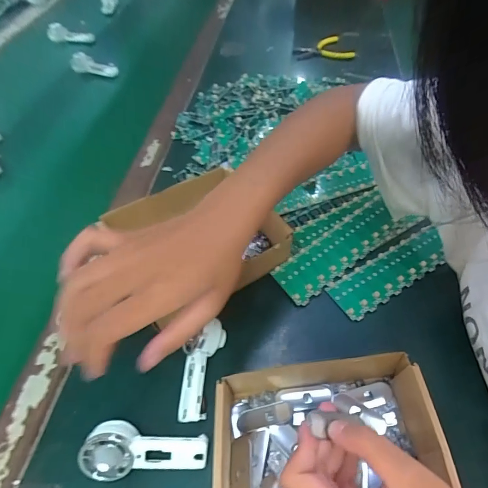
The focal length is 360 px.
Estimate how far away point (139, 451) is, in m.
0.264
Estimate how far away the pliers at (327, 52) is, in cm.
77.8
